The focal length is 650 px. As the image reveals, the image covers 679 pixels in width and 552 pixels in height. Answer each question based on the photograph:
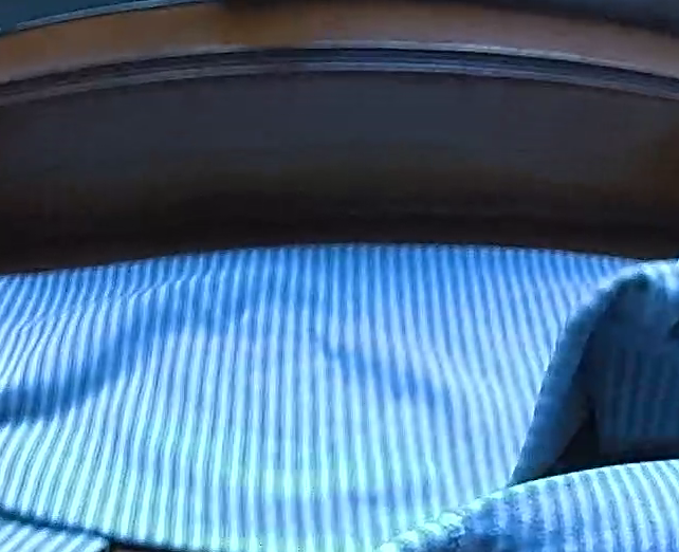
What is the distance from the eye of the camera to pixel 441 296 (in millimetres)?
224

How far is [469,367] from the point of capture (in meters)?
0.200

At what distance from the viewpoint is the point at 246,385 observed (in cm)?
19.8

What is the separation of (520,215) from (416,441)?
123 mm

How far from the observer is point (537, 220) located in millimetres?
262

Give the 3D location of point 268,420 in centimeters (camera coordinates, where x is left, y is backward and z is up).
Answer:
(2.1, -18.8, -4.2)

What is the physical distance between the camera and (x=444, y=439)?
180mm

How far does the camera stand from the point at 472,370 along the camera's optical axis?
0.654 feet

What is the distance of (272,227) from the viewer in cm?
26.1

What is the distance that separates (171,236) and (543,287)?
5.73 inches

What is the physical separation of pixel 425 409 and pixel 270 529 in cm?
5.8

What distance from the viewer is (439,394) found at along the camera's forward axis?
192mm

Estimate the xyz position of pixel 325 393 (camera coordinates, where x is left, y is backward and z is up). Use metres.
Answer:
(0.004, -0.195, -0.036)

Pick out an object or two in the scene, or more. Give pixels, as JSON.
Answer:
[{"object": "striped garment", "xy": [224, 401]}, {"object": "dark wooden sill", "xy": [341, 115]}]
